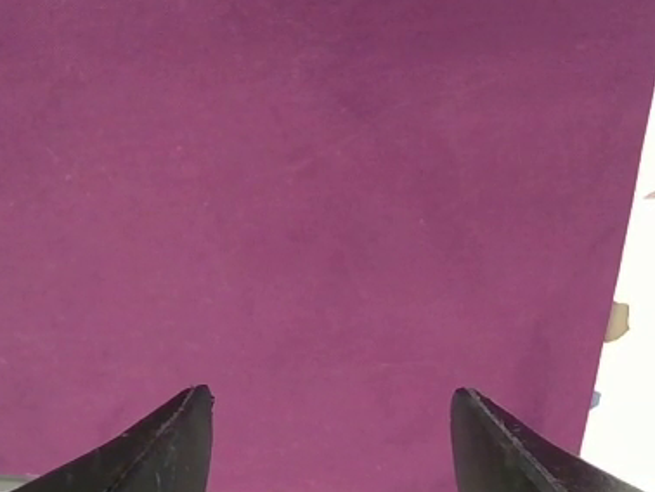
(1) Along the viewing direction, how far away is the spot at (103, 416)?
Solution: About 345 mm.
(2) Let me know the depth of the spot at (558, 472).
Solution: About 90 mm.
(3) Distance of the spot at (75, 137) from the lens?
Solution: About 243 mm.
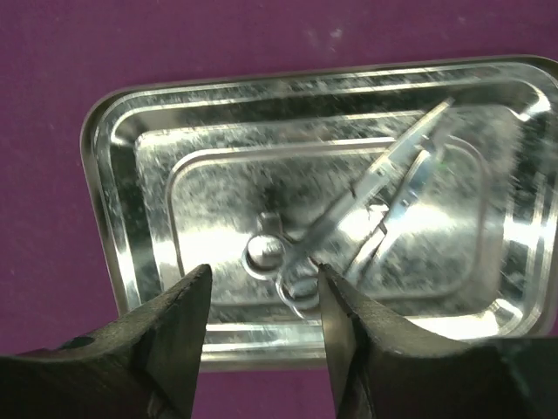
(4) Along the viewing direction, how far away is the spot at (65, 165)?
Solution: About 189 mm.
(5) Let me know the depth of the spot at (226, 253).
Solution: About 198 mm.
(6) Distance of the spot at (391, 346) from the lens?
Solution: About 64 mm.
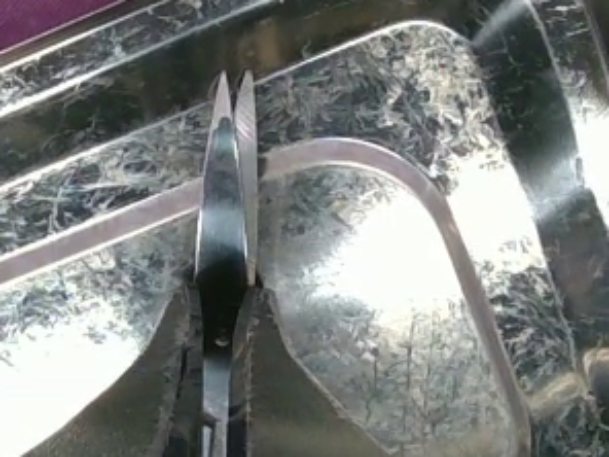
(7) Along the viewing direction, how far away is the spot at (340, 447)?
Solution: About 81 mm.
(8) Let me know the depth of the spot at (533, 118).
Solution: About 144 mm.
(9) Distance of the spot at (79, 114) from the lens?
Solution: About 141 mm.
